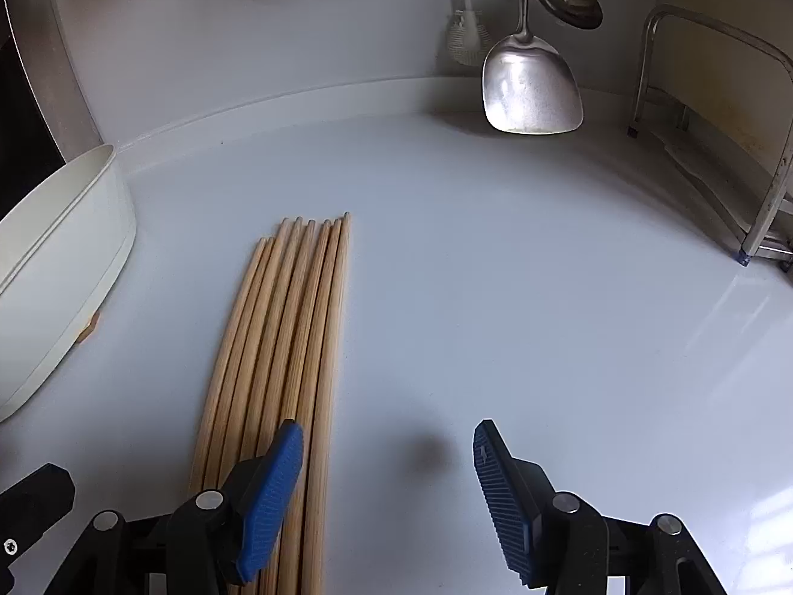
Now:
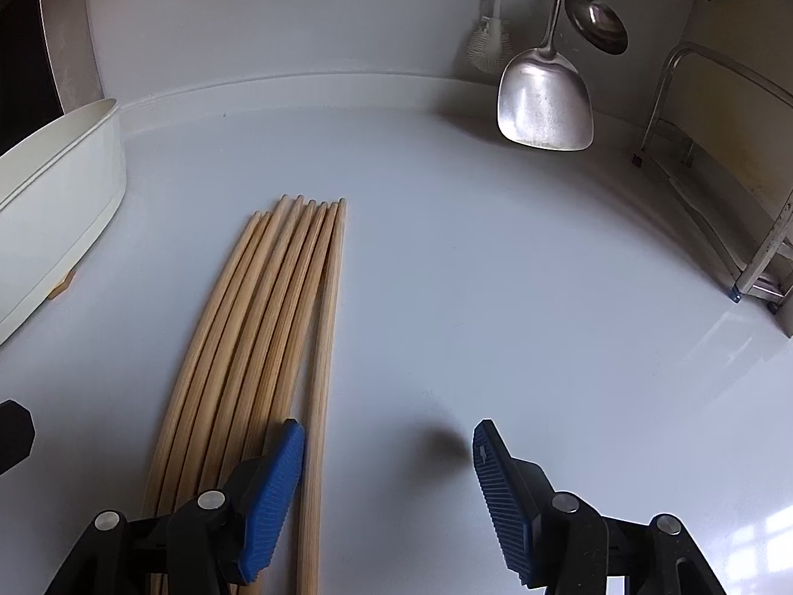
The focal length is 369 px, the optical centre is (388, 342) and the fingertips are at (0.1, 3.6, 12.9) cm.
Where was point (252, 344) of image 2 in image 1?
[269, 366]
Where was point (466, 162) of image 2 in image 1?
[461, 160]
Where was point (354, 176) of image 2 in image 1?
[353, 189]
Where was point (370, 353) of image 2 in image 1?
[381, 362]
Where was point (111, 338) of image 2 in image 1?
[138, 376]
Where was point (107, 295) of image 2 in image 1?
[130, 334]
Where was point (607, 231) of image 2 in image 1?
[608, 211]
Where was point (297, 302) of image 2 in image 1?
[311, 321]
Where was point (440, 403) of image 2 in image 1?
[441, 409]
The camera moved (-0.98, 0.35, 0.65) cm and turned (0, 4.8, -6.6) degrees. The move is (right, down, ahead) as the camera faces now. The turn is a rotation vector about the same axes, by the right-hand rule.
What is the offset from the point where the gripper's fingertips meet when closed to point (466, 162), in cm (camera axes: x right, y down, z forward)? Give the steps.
Match in image 1: (461, 160)
Lens distortion: too large to triangulate
Estimated depth ≈ 25.7 cm
Right of the camera ≈ 6.0 cm
Down from the camera ≈ -14.0 cm
From the fingertips = (right, down, depth) - fingertips = (6.0, -14.0, 25.7) - (0.1, 3.6, 12.9) = (5.9, -17.6, 12.8) cm
Is that point where the fingertips would close? no
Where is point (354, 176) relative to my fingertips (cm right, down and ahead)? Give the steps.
Match in image 1: (353, 189)
Lens distortion: small
Corrected for the turn = (353, 189) rotated by (0, -4.8, 6.6) degrees = (340, 183)
Disparity in x = 340 - 354 = -14 px
Pixels from centre = 340 - 388 = -48 px
Depth = (focal length · move right - pixels from centre · move ahead) / disparity = (369 · (-0.98) - (-48) · 0.65) / (-14) = (-361.62 - (-31.2)) / (-14) = -330.42 / (-14) = 23.6 cm
Right of the camera ≈ -2.3 cm
Down from the camera ≈ -11.5 cm
From the fingertips = (right, down, depth) - fingertips = (-2.3, -11.5, 23.6) - (0.1, 3.6, 12.9) = (-2.4, -15.1, 10.7) cm
Is that point where the fingertips would close? no
